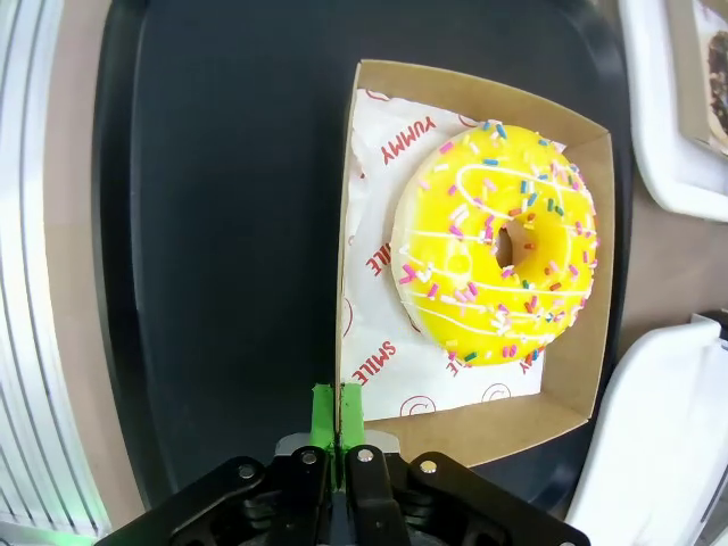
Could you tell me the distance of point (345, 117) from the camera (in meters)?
0.169

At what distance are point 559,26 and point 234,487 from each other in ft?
0.846

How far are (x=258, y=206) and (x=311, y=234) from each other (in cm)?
2.6

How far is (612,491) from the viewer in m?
0.255

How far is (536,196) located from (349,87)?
9.4cm

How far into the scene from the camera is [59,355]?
0.159m

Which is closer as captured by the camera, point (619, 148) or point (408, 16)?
point (408, 16)

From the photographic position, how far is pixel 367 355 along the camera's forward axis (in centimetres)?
15.7

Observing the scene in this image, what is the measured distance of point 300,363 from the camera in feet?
0.610

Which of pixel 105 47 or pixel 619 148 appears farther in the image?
pixel 619 148

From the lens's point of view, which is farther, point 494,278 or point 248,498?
point 494,278

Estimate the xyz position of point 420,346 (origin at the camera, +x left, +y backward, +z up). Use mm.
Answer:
(-22, -163, -26)

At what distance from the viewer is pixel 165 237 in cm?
16.4

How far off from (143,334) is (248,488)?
0.114m

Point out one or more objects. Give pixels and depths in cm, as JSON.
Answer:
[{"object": "black tray", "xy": [217, 228], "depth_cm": 16.8}, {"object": "yellow-iced donut", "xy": [495, 265], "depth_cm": 13.6}]

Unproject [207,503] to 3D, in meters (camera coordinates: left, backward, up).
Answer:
(0.035, -0.078, -0.050)

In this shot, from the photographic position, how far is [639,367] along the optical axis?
21.0 centimetres

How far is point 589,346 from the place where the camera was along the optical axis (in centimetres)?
16.7
